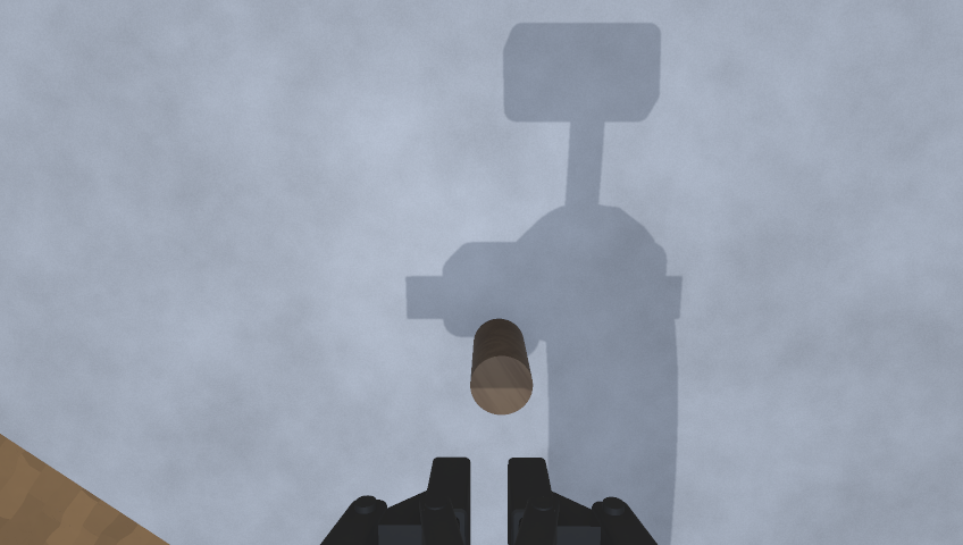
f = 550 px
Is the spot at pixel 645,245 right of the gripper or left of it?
Right.
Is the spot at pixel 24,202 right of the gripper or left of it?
Left.
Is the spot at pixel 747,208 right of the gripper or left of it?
Right.
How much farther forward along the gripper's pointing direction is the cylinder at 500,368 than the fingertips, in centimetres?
8.9 centimetres.
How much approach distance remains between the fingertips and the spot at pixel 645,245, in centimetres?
14.5 centimetres.
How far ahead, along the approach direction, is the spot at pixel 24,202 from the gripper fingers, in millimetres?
143 millimetres.
